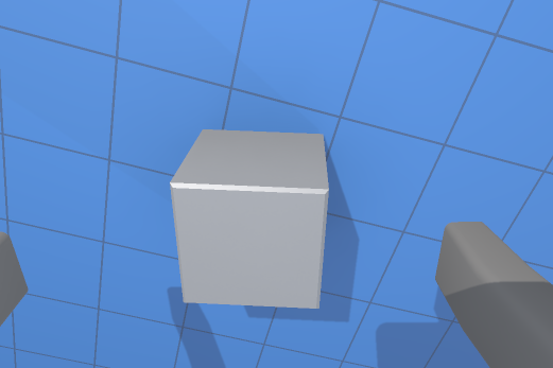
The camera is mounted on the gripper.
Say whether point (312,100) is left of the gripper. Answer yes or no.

no

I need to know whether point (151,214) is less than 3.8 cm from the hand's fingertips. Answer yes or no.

no

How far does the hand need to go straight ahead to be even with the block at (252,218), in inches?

roughly 0.7 in

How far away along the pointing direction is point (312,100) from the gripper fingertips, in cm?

roughly 5.7 cm

